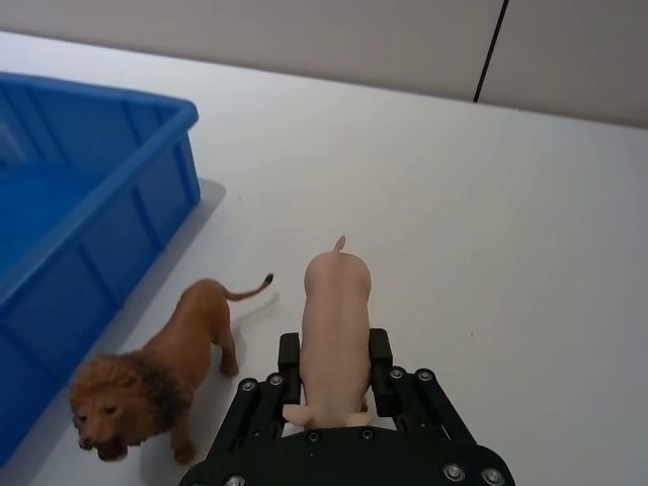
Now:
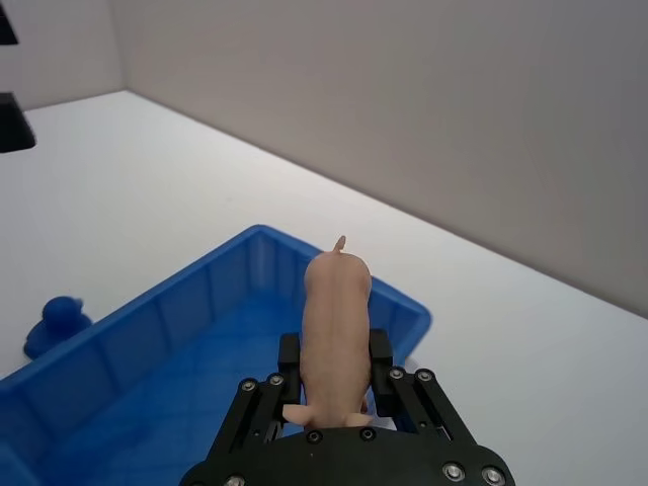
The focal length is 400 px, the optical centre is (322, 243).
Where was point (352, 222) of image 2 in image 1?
[142, 82]
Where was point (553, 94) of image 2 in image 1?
out of view
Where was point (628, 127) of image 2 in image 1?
out of view
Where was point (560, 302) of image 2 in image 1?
[369, 102]
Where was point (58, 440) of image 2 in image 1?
out of view
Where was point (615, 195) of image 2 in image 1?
out of view
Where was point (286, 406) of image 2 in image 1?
on the gripper
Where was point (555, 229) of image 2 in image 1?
[347, 29]
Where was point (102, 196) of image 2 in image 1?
out of view
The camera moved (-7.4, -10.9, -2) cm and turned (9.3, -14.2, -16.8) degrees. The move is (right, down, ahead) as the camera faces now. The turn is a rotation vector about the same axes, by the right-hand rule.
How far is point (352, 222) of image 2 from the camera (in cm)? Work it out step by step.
In image 1: (142, 82)
Lens distortion: small
Without the rotation = (142, 82) rotated by (-9.3, 14.2, 16.8) degrees = (294, 134)
Disparity in y = 134 - 222 = -88 px
Pixels from centre = 134 - 243 = -109 px
Depth = (focal length * move down - pixels from centre * move ahead) / disparity = (400 * (-10.9) - (-109) * (-2)) / (-88) = (-4360 - 218) / (-88) = -4578 / (-88) = 52.0 cm
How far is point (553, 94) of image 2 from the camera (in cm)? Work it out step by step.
In image 1: out of view, so can't triangulate
Estimated depth ≈ 38.3 cm
